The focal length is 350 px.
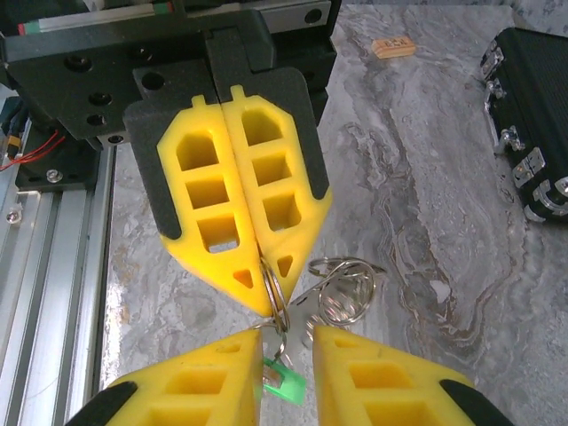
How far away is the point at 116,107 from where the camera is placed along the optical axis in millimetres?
113

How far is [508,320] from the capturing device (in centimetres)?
30.9

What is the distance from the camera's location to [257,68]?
10.0 centimetres

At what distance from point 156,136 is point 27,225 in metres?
0.298

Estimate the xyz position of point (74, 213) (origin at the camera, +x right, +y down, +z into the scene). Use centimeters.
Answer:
(-20.0, 0.0, 32.6)

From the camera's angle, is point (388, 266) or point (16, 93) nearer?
point (388, 266)

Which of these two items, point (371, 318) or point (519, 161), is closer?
point (371, 318)

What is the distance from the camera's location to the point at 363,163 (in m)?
0.398

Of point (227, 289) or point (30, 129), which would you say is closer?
point (227, 289)

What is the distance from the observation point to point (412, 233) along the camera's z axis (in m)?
0.351

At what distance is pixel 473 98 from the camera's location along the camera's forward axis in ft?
1.610

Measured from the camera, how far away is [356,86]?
477 mm

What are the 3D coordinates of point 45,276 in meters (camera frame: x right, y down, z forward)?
(-0.203, 0.053, 0.290)

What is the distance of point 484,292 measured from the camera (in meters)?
0.322

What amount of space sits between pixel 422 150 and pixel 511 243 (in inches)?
5.62

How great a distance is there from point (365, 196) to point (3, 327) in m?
0.338

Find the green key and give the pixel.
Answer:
[283, 383]

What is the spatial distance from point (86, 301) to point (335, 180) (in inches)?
10.33
